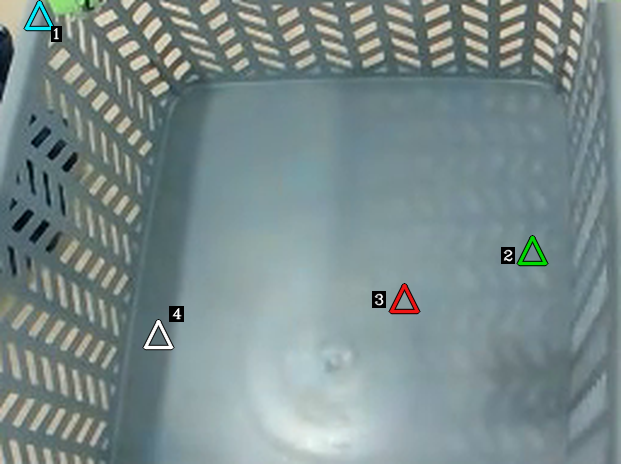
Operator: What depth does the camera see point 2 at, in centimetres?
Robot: 37.5 centimeters
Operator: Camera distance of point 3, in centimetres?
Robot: 38.1 centimeters
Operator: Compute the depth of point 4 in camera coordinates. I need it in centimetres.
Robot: 40.1 centimeters
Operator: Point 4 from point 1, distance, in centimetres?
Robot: 15.7 centimeters
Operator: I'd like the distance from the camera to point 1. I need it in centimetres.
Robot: 32.6 centimeters
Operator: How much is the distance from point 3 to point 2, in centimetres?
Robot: 6.0 centimeters
